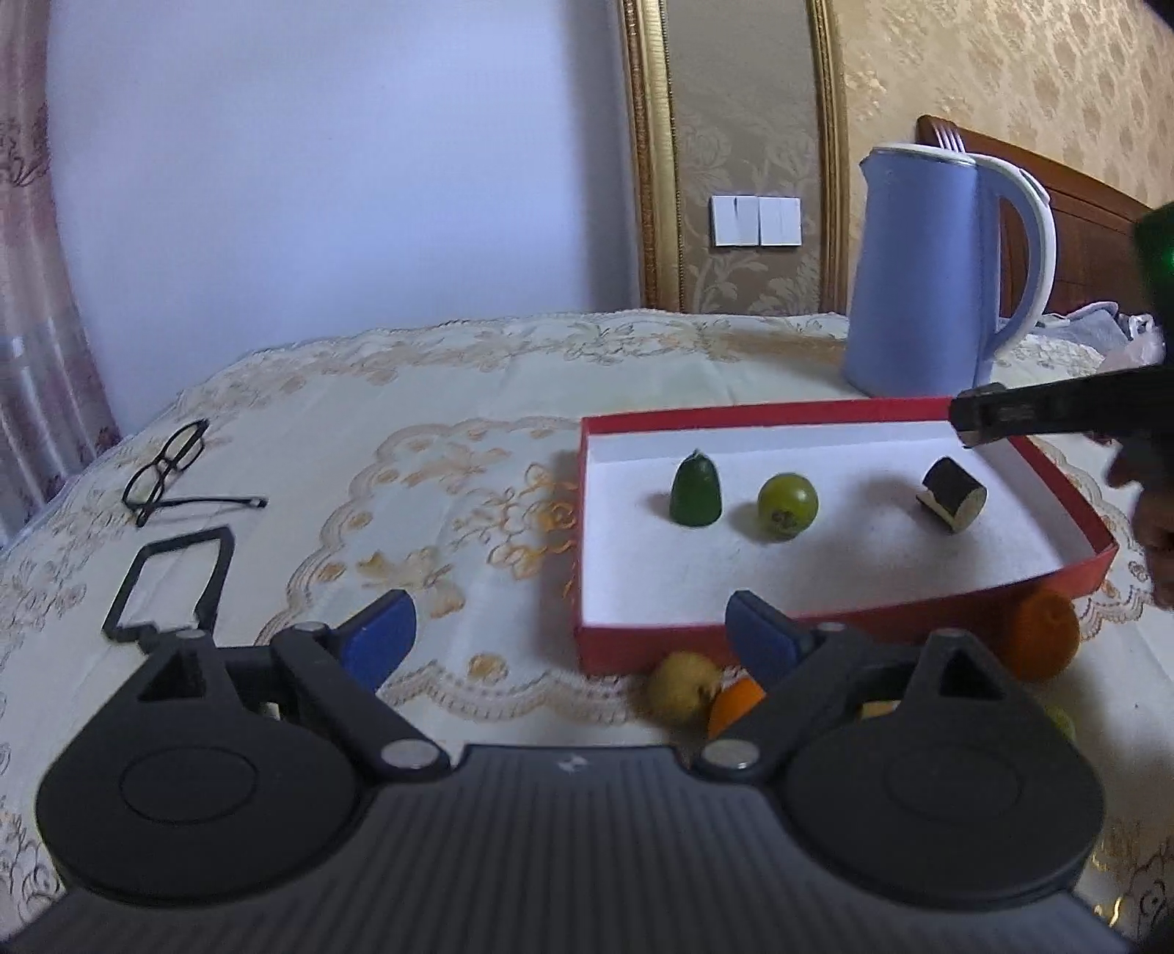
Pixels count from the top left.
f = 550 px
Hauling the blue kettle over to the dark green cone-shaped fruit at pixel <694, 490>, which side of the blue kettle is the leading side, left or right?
Left.
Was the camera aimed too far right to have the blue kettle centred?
No.
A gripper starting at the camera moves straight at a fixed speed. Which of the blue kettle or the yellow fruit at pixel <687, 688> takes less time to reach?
The yellow fruit.
